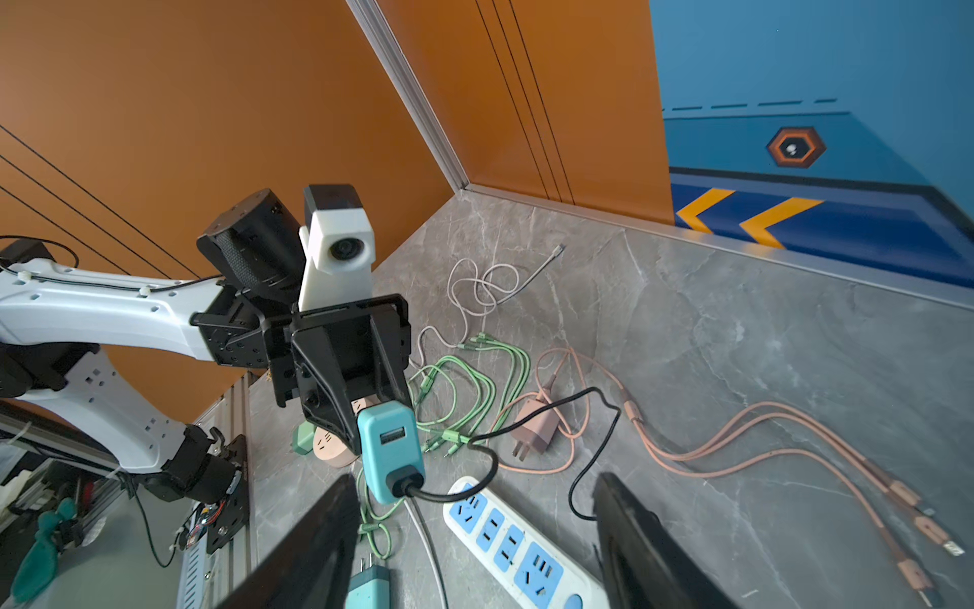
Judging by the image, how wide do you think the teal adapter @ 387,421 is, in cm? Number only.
2.8

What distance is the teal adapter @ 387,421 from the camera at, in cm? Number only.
17.0

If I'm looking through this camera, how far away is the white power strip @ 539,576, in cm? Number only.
29.1

